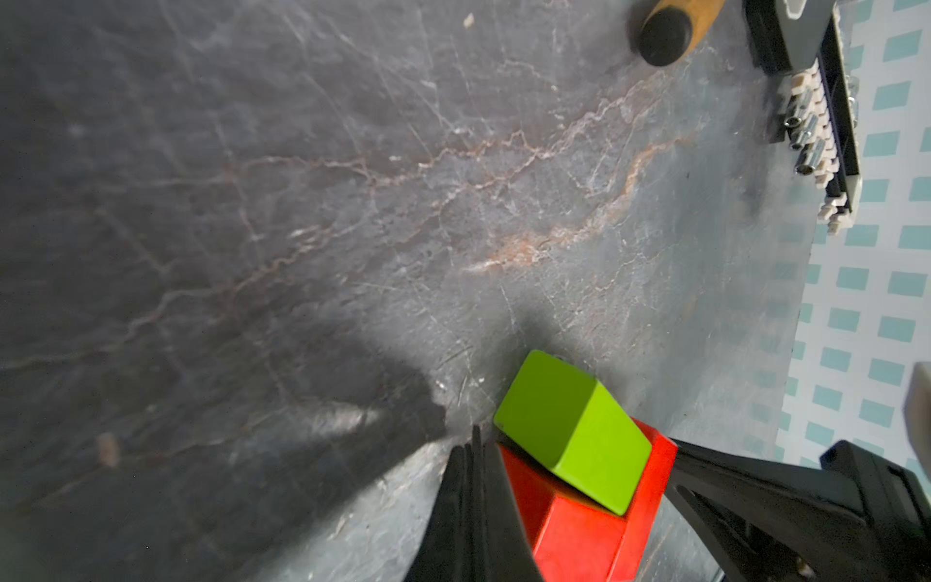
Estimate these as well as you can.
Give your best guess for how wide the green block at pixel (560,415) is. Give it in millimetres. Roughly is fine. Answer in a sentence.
Width-wise, the green block at pixel (560,415) comes in at 30 millimeters.
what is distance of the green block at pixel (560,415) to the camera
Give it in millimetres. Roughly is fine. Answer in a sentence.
The green block at pixel (560,415) is at a depth of 106 millimeters.
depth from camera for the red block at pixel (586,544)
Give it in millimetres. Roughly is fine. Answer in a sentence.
The red block at pixel (586,544) sits 111 millimeters from the camera.
